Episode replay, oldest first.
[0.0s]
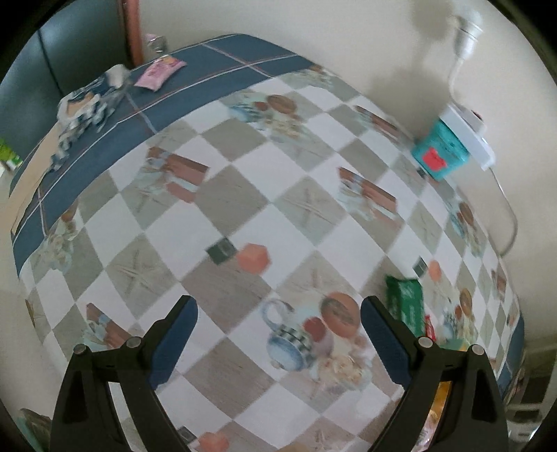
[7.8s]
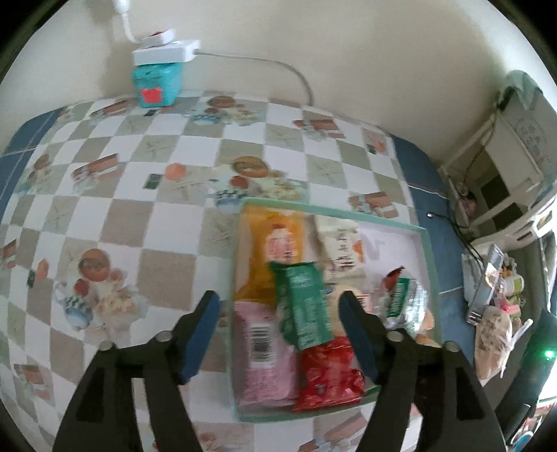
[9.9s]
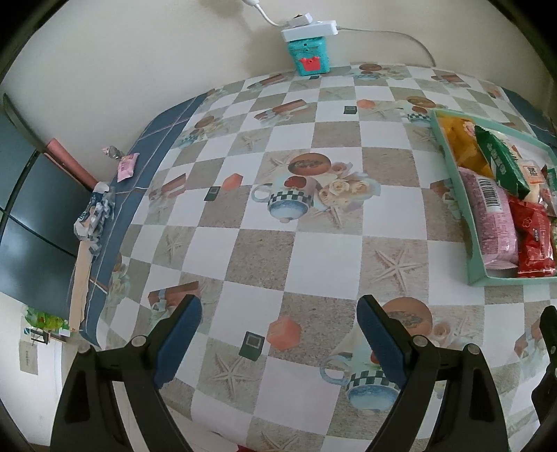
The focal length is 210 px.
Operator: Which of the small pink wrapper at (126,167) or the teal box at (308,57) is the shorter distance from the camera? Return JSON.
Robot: {"estimate": "teal box"}
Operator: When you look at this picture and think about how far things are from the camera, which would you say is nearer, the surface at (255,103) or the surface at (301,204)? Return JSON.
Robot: {"estimate": "surface at (301,204)"}
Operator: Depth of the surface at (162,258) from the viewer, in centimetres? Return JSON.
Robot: {"estimate_cm": 26.4}
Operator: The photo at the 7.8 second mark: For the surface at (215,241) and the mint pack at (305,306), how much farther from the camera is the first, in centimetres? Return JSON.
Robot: {"estimate_cm": 6.9}
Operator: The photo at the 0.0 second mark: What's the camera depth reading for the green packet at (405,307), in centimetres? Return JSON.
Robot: {"estimate_cm": 18.8}
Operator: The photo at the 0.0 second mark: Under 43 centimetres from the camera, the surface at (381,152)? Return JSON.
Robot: {"estimate": true}
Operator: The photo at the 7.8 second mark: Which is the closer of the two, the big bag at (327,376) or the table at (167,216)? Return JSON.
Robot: {"estimate": "big bag"}
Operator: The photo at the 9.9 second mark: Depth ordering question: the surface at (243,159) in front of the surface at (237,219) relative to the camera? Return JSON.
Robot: {"estimate": false}
